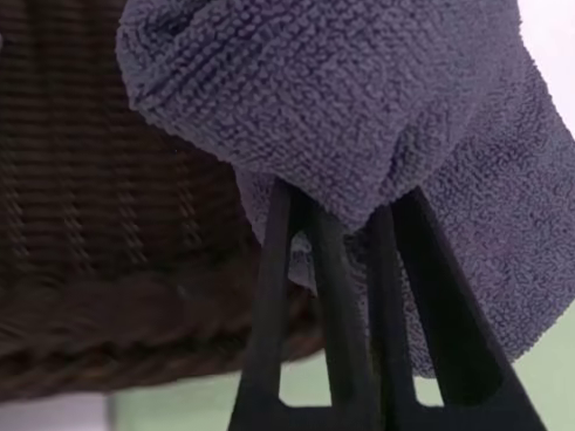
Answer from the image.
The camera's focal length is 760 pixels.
(1) How much more distant from the viewpoint is pixel 63,428 than pixel 329,47?
Options: 19 centimetres | 9 centimetres | 41 centimetres | 89 centimetres
Solution: 19 centimetres
(2) How much more distant from the viewpoint is pixel 230,368 than pixel 465,332?
Options: 22 centimetres | 11 centimetres
Solution: 11 centimetres
(3) How much more distant from the viewpoint is pixel 40,367 than pixel 459,66?
Options: 8 centimetres | 5 centimetres
Solution: 8 centimetres
(4) Tell me how far into the scene pixel 239,53 sits, measured from the camera.
Options: 6 centimetres | 10 centimetres
Solution: 10 centimetres
